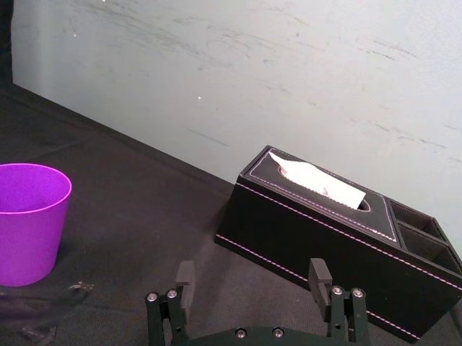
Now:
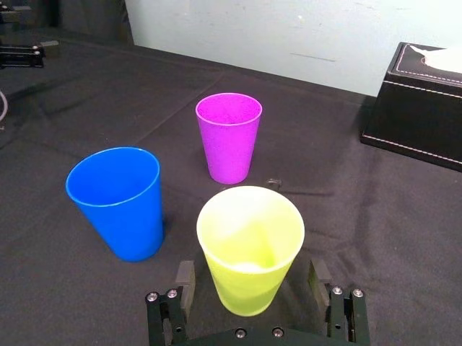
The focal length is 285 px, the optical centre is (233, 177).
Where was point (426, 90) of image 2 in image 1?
[273, 200]
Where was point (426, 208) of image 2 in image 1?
hidden
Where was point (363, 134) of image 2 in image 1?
[216, 233]
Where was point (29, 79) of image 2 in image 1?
out of view
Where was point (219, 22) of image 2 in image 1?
[122, 82]
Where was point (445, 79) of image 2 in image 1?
[289, 193]
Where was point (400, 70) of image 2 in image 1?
[253, 175]
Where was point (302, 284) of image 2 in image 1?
out of view
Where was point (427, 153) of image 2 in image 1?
[275, 264]
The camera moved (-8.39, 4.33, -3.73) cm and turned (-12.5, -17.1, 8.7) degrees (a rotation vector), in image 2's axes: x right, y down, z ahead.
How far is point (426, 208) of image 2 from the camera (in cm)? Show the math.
In image 1: hidden, so can't triangulate
Depth ≈ 28.9 cm
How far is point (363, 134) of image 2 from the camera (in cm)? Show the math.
In image 1: (216, 233)
Lens distortion: small
Corrected for the turn = (216, 233) rotated by (12.5, 17.1, -8.7) degrees = (306, 166)
Disparity in x = 306 - 363 = -57 px
Pixels from centre = 306 - 233 = 73 px
Depth = (focal length · move right - pixels from centre · move ahead) / disparity = (285 · (-8.39) - 73 · (-3.73)) / (-57) = (-2391.15 - (-272.29)) / (-57) = -2118.86 / (-57) = 37.2 cm
